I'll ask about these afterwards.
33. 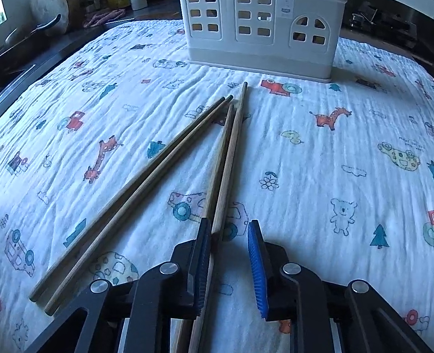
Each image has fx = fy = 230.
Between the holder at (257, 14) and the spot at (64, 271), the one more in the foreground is the spot at (64, 271).
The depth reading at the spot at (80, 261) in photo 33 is 12.1 centimeters.
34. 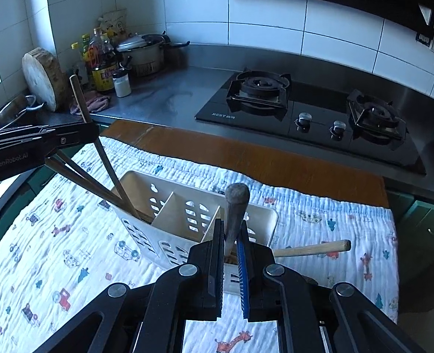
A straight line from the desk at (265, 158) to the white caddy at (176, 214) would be 28.9 centimeters long.
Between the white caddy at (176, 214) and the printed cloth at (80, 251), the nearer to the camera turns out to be the white caddy.
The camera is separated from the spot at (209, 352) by 23.3 centimeters.
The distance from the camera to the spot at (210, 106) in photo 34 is 70.0 centimeters.
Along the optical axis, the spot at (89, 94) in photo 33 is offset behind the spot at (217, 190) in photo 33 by 10.2 centimeters.
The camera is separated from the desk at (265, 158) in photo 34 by 51.0 centimeters.
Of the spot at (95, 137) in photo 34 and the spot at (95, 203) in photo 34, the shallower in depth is the spot at (95, 137) in photo 34.
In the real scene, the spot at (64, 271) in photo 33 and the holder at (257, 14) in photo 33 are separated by 28.8 centimeters, point to point.
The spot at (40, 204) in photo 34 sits 41.8 centimeters from the camera.
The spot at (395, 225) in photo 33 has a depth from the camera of 12.2 centimeters.
